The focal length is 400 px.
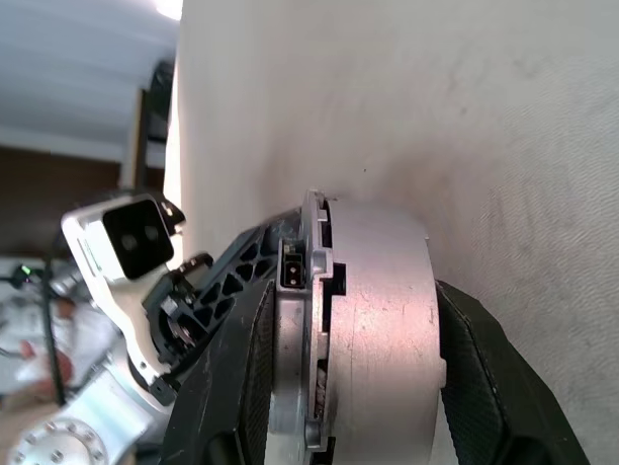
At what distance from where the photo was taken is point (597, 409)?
90mm

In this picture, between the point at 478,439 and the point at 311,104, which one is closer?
the point at 478,439

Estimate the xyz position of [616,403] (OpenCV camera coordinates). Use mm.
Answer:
(68, 38, 87)

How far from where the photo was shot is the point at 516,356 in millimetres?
69

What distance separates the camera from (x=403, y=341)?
0.08m

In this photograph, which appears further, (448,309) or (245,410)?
(448,309)

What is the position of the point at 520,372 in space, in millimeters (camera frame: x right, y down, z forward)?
(36, 24, 67)

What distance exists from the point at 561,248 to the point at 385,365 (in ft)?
0.19

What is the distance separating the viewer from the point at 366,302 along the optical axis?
0.08 metres

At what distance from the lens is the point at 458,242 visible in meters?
0.13

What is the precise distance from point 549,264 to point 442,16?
3.80 inches

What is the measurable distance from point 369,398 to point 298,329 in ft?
0.07

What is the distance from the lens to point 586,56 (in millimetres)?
99

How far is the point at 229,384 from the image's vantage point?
6.6 cm

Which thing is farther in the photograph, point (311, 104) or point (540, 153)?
point (311, 104)

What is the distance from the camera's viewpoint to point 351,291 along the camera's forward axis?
0.08 metres

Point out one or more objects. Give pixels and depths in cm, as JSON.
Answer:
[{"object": "smooth silver housing", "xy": [380, 315], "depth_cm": 7.8}, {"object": "lid", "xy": [300, 325], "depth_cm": 8.6}]

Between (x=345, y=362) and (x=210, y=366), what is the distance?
25mm
